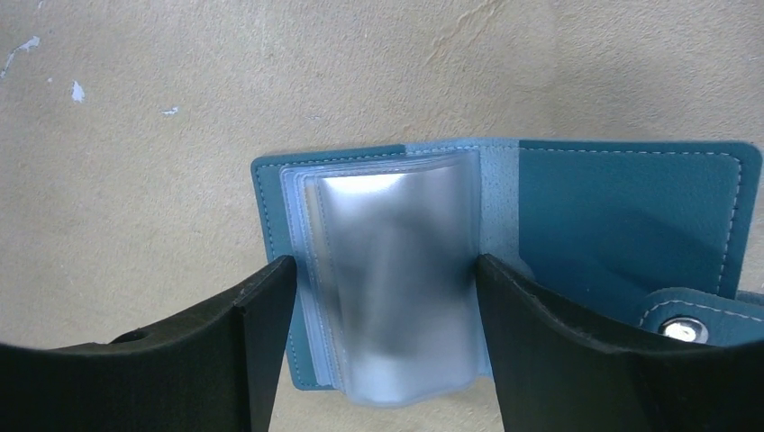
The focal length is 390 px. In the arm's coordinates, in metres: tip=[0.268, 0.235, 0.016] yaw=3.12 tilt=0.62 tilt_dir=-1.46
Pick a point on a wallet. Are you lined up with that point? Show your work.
Wallet: pixel (613, 220)
Where the gripper would land if it went straight down: (385, 262)
Gap right in the image ≈ 0.081 m
Gap up in the image ≈ 0.019 m
Image right, in the arm's axes = (cos(yaw), sin(yaw)) = (cos(3.12), sin(3.12)) = (-1.000, 0.022)
Image up, in the arm's axes = (-sin(yaw), cos(yaw)) = (-0.022, -1.000)
Move = gap right × image right + gap up × image up = 0.081 × (-1.000, 0.022) + 0.019 × (-0.022, -1.000) = (-0.081, -0.017) m
Goal = tip + move = (0.268, 0.235) + (-0.081, -0.017) = (0.187, 0.218) m
Distance to move = √((-0.081)² + (-0.017)²) = 0.083 m
Lined up (within 0.02 m)? 0.083 ≥ 0.02, so no
